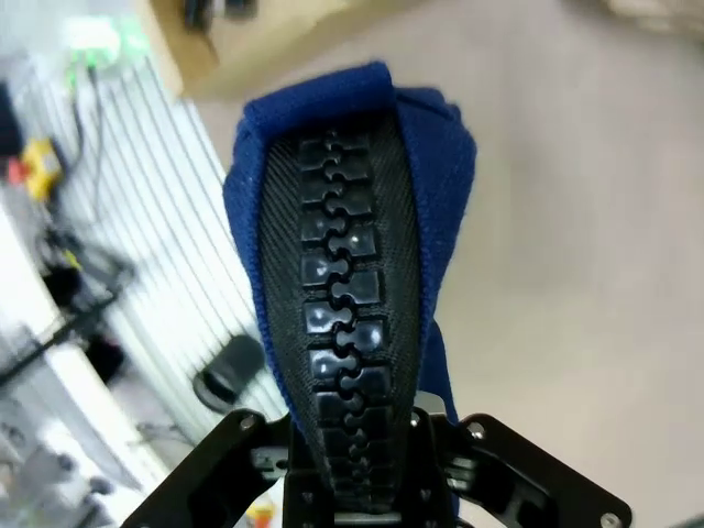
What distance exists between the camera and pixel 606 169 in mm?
255

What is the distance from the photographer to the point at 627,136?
240mm

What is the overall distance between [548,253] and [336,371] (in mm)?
277

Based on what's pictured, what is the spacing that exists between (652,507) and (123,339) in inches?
36.31

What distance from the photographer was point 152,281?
23.87 inches

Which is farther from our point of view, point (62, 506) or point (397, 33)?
point (62, 506)

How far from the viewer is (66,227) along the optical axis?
2.012 feet

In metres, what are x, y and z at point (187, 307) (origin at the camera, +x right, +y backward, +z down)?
(-0.264, -0.604, 0.056)

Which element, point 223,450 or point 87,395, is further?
point 87,395

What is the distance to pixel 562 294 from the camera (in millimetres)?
301

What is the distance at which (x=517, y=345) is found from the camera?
0.329 m

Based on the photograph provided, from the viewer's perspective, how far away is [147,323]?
0.646 metres

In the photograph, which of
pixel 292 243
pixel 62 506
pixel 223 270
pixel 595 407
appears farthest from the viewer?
pixel 62 506

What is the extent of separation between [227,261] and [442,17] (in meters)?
0.426

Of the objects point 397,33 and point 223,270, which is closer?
point 397,33

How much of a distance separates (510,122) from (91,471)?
1131 millimetres

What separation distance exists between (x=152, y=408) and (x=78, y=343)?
0.206m

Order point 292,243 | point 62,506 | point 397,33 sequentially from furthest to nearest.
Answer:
1. point 62,506
2. point 397,33
3. point 292,243

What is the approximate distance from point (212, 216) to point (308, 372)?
1.664ft

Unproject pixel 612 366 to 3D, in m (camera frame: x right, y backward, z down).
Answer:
(0.241, -0.311, 0.087)

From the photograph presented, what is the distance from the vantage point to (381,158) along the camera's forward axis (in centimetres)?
6.7

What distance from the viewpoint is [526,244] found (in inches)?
11.61

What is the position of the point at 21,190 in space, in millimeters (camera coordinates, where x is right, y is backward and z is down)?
(-634, -569, -156)
